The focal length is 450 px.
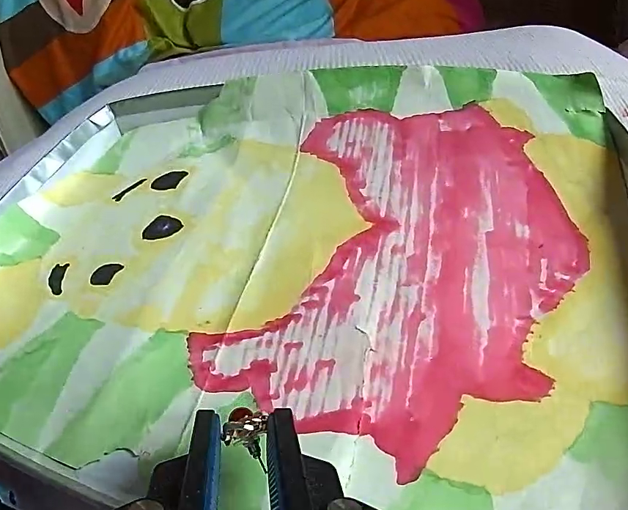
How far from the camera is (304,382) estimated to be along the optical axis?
0.500 feet

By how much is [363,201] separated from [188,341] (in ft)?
0.36

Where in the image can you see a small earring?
(245, 425)

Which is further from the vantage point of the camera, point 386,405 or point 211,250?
point 211,250

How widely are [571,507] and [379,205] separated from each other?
158 mm

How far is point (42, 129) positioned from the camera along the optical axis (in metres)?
1.20

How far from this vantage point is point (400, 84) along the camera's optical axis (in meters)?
0.25

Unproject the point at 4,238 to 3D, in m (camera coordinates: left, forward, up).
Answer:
(0.183, 0.224, 0.015)

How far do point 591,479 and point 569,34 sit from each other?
1.263 feet

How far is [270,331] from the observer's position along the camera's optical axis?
0.17 meters

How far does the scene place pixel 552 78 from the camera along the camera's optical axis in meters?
0.23

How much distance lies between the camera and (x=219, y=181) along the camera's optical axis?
253 mm

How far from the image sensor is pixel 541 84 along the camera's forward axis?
0.23 metres

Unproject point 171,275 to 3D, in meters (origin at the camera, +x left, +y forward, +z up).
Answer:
(0.066, 0.202, -0.009)

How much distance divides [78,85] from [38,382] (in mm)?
1159

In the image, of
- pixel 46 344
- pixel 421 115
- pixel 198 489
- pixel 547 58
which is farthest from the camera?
pixel 547 58

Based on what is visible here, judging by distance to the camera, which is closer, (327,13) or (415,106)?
(415,106)

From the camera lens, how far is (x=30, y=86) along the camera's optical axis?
1.06m
